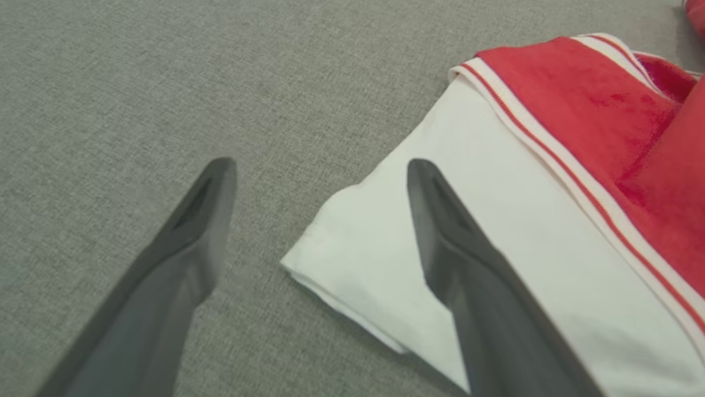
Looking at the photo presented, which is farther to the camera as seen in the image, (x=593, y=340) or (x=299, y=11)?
(x=299, y=11)

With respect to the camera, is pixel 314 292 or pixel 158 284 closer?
pixel 158 284

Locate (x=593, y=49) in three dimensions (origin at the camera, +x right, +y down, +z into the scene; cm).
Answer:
(12.2, -7.6, 22.3)

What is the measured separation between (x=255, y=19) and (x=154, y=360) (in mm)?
204

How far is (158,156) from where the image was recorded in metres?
0.169

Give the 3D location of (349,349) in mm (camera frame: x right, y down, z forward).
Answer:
(-1, 49, 147)

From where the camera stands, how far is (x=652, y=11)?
0.311 metres

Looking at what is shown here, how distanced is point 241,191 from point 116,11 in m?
0.140

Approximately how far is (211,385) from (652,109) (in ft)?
0.727

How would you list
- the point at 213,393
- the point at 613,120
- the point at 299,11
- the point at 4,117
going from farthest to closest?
the point at 299,11, the point at 613,120, the point at 4,117, the point at 213,393

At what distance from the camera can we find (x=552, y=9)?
281 millimetres

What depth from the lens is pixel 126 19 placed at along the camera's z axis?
0.211 m

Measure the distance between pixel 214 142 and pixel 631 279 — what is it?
160 millimetres

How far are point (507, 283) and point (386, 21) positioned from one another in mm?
200

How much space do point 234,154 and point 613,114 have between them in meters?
0.174

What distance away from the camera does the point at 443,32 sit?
0.243 metres

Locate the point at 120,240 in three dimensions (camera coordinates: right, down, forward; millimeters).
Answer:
(-84, 15, 151)

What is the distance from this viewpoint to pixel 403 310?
14.8 centimetres

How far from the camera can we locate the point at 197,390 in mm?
136

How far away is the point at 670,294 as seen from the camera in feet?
0.502

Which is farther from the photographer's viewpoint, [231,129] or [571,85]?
[571,85]

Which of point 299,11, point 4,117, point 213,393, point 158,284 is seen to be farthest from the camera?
point 299,11

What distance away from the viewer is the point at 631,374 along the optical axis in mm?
147
